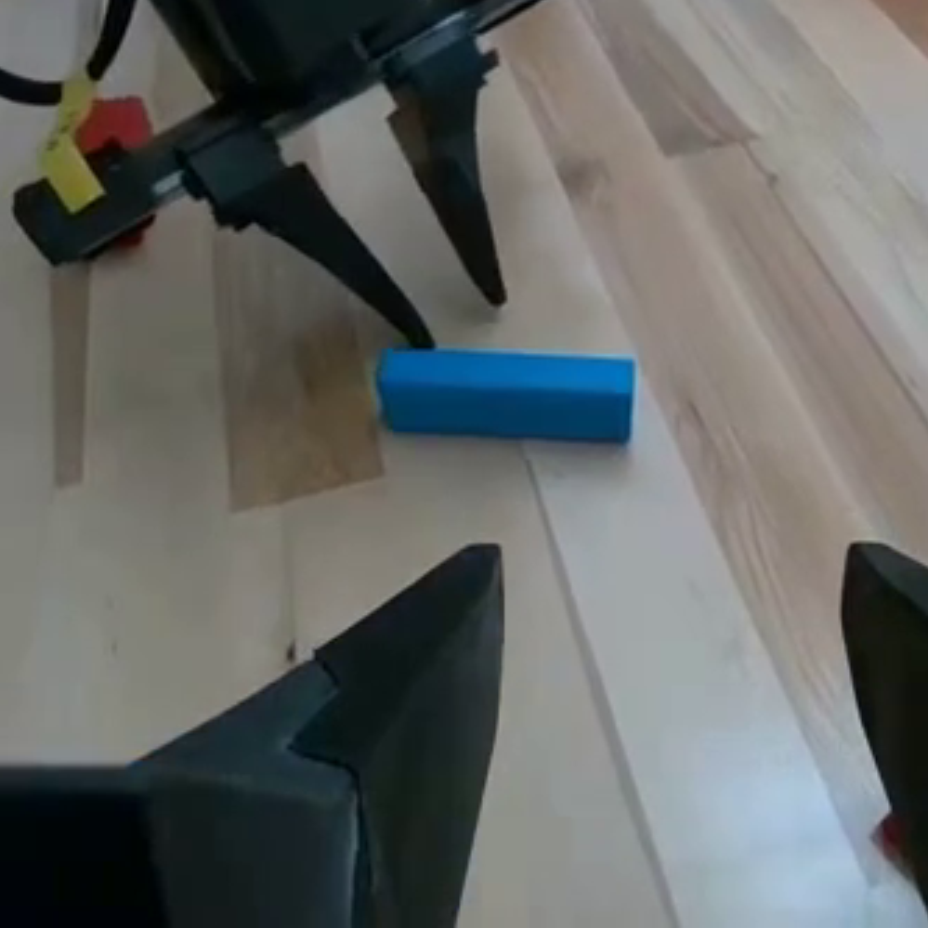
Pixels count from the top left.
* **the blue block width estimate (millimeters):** 26
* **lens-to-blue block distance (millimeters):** 269
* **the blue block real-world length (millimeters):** 76
